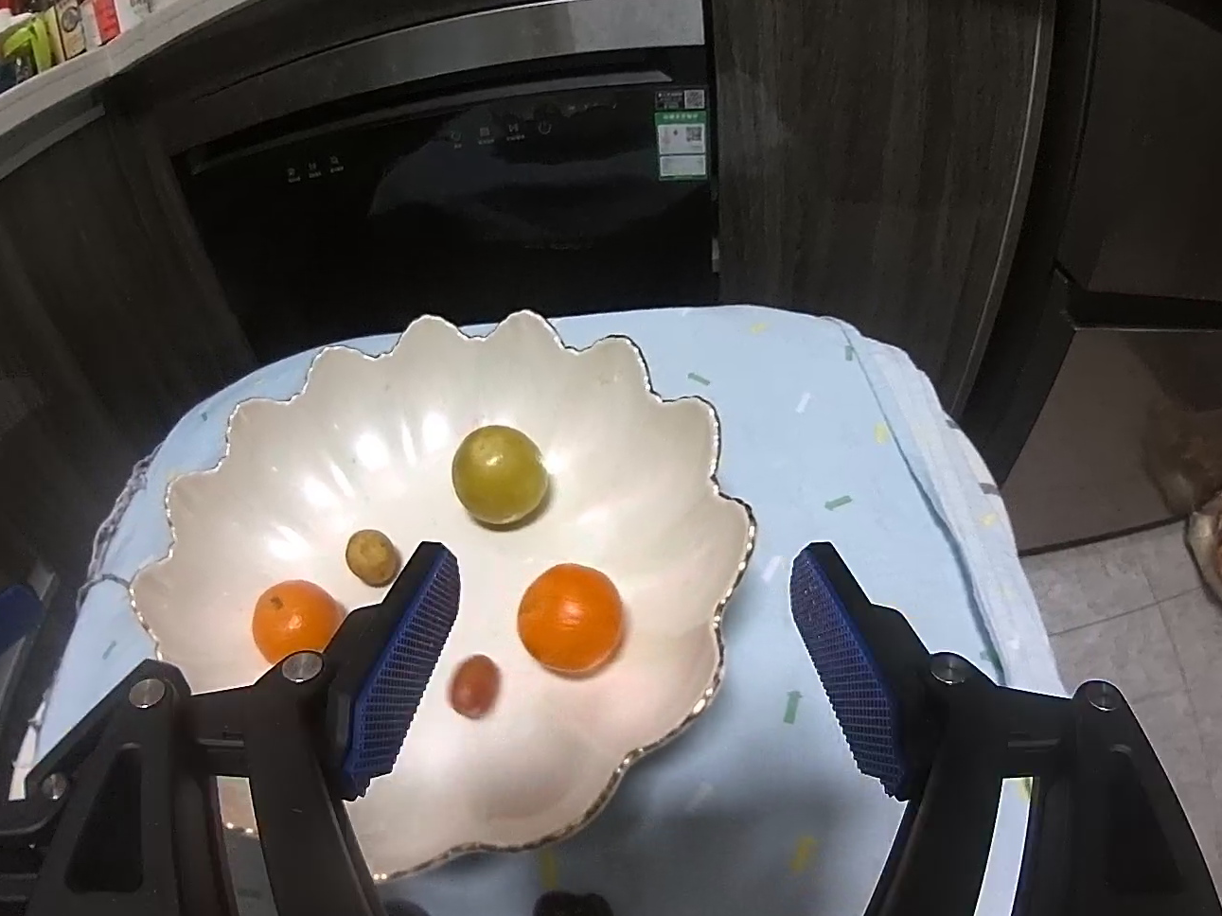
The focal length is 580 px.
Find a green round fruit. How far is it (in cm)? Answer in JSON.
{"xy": [501, 475], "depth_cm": 26.5}
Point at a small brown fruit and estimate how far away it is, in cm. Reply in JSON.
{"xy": [372, 557], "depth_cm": 25.1}
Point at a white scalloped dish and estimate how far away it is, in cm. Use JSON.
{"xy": [313, 449], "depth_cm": 29.8}
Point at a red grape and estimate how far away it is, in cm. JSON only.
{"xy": [475, 685], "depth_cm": 21.8}
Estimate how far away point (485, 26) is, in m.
0.406
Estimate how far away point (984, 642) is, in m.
0.206
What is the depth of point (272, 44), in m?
0.399
